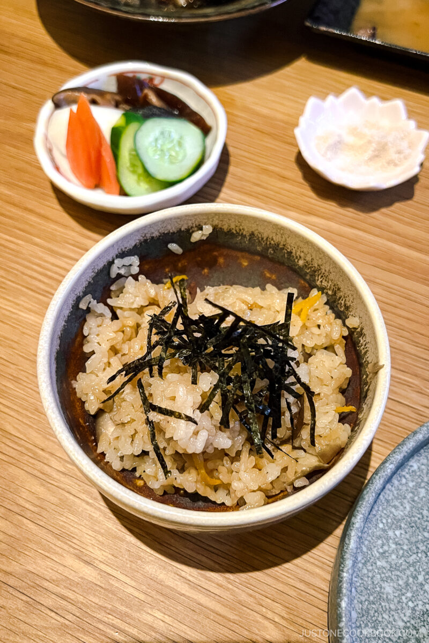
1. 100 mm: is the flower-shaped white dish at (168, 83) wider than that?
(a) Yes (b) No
b
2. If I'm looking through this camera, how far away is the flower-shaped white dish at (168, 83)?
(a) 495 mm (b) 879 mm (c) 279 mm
c
